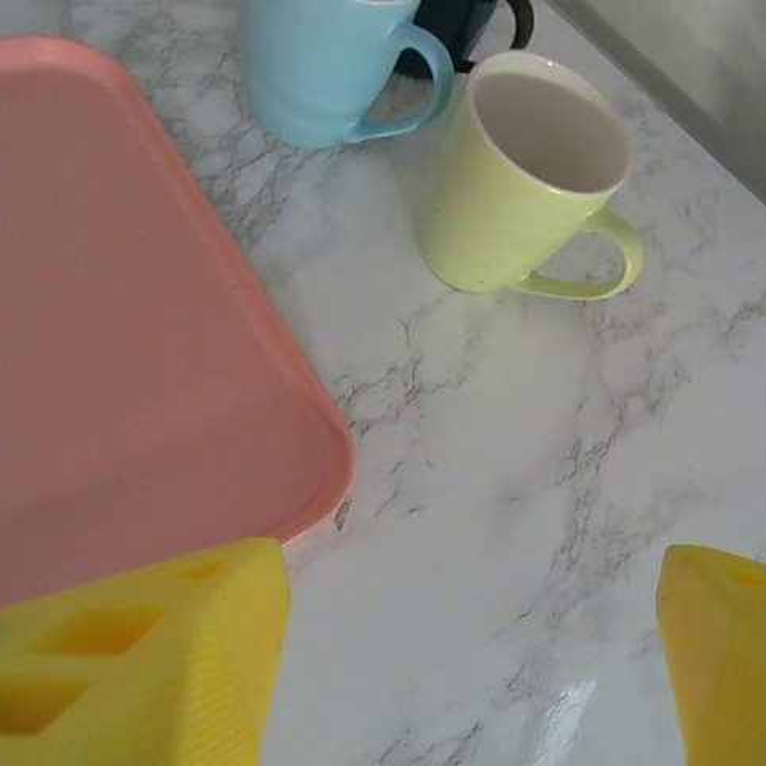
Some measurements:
After spinning the image half a turn, is the handle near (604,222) on the right-hand side?
no
To help a person at the camera spot the light blue mug near (316,56), should I tell them it's left or right of the pale yellow-green mug near (525,200)?
left
Taking x as the pixel column, increasing rightward, which object would argmin over x return: the handle or the dark green mug near (458,23)?
the dark green mug
If the light blue mug near (316,56) slid into the dark green mug near (458,23), which way would the dark green mug near (458,23) get knocked from the camera's view, right or left?
right
If a printer prints this photo starting from its top edge, which of the handle or the light blue mug near (316,56) gets printed first?
the light blue mug
